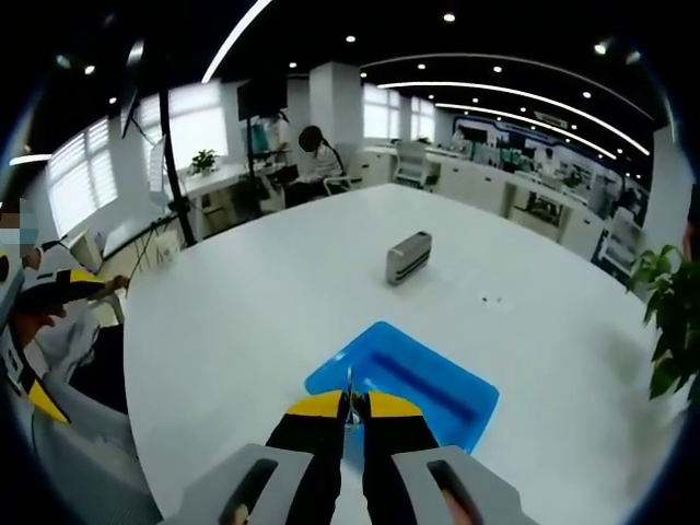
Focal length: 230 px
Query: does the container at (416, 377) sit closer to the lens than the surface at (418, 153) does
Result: Yep.
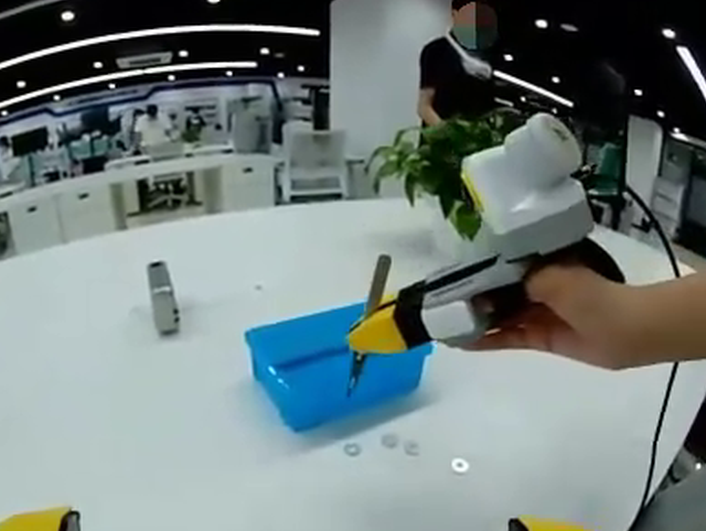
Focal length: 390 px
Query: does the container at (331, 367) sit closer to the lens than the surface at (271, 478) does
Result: Nope.
